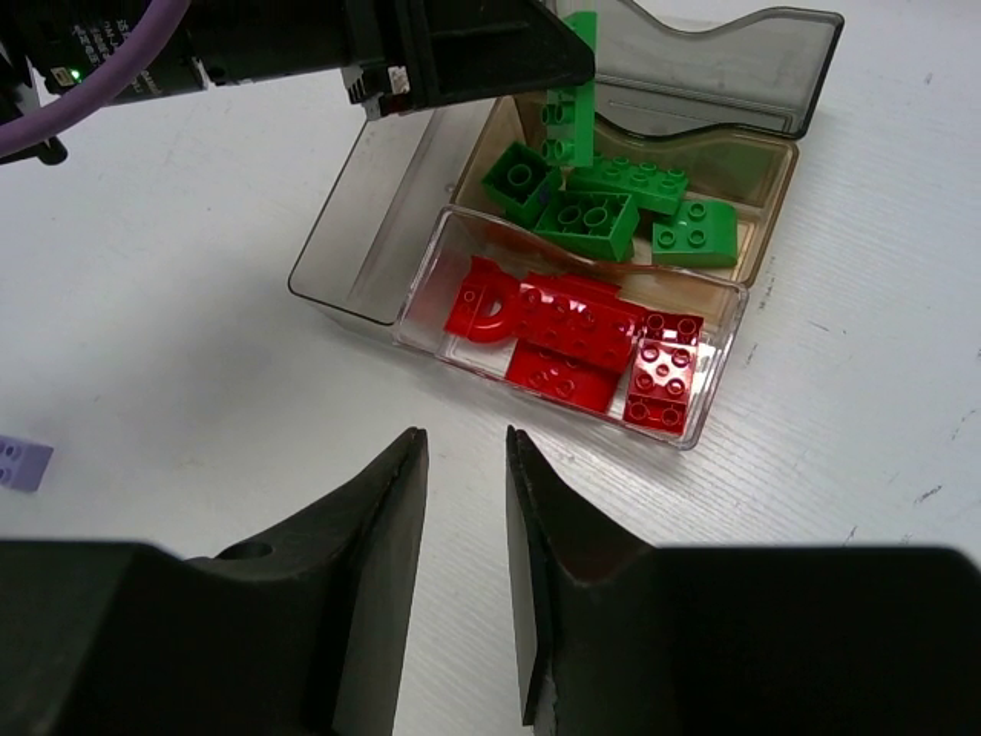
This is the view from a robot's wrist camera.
If this photo is mirrored horizontally, which side of the lilac lego at x=25, y=459 will the green four-stud lego at x=570, y=106 be on, right or left? Answer: Left.
Trading the positions of the green four-stud lego at x=570, y=106 and the lilac lego at x=25, y=459, which of them, the lilac lego at x=25, y=459 or the green four-stud lego at x=570, y=106, moves to the left? Answer: The green four-stud lego.
Towing the lilac lego at x=25, y=459 and the green four-stud lego at x=570, y=106 away from the lens together, is the green four-stud lego at x=570, y=106 the trailing one? Answer: Yes.
